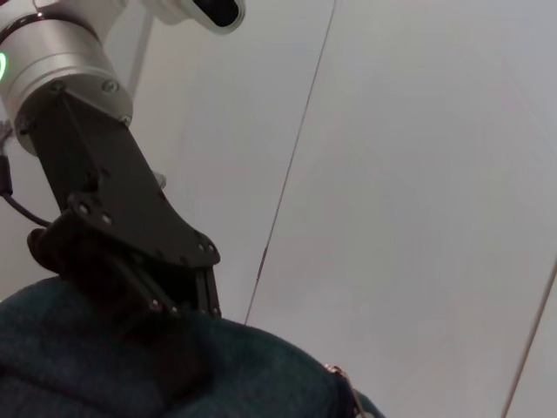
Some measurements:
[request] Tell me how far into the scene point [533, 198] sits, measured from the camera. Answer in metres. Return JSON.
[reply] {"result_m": 0.401}
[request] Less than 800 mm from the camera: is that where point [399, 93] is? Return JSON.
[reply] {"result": true}
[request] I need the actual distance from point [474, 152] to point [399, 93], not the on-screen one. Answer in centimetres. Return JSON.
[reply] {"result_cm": 11.5}
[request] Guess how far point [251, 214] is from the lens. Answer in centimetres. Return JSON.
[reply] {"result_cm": 71.5}
